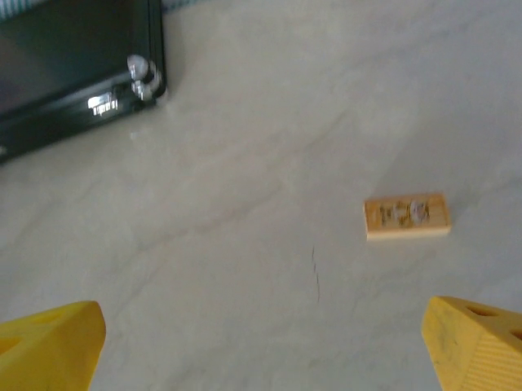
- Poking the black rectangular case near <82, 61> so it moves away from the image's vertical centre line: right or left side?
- right
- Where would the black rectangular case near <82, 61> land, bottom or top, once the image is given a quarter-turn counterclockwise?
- bottom
